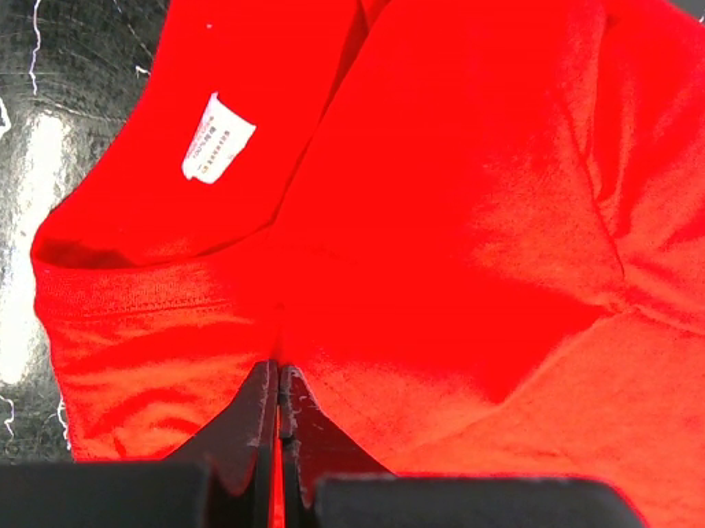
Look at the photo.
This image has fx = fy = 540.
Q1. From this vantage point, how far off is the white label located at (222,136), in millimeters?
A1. 176 millimeters.

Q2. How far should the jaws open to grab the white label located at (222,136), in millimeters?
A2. 15 millimeters.

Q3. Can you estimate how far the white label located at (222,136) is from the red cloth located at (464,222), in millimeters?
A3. 112 millimeters.

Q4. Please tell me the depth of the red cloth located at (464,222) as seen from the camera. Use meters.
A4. 0.23 meters.

